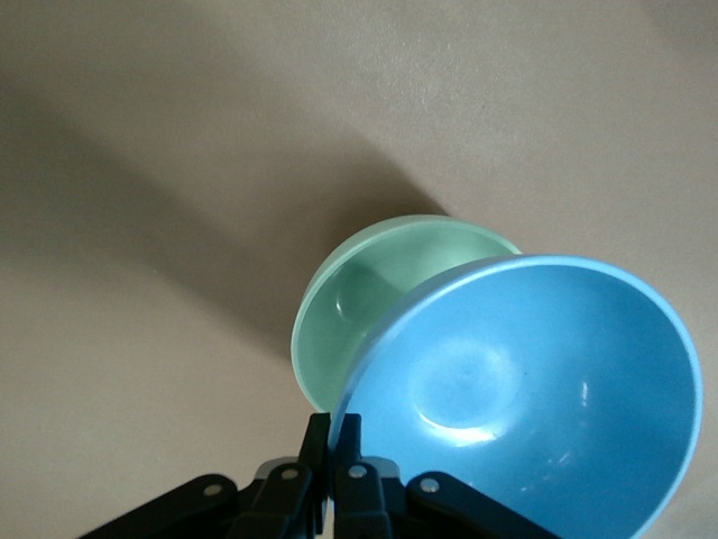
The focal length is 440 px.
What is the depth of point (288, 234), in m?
0.246
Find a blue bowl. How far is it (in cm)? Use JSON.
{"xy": [536, 378], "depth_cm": 18.3}
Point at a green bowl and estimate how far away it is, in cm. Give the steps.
Position in the image: (389, 257)
Opposite edges: (293, 364), (462, 221)
Size in pixels = sqrt((462 - 293)**2 + (364 - 221)**2) = 221 px
Physical size ~ 11.4 cm
Depth = focal length * physical size / size in pixels = 440 * 11.4 / 221 = 22.7 cm
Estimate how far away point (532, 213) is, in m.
0.267
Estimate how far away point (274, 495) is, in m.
0.107
